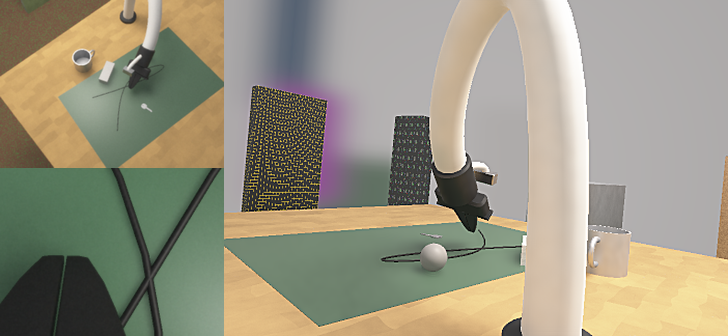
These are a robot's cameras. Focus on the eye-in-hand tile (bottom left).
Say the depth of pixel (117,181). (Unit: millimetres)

140 millimetres

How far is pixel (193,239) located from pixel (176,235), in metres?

0.008 metres

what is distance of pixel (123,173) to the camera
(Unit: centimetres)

14.3 centimetres

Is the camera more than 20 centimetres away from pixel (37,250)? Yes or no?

no

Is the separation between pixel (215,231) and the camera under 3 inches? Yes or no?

no

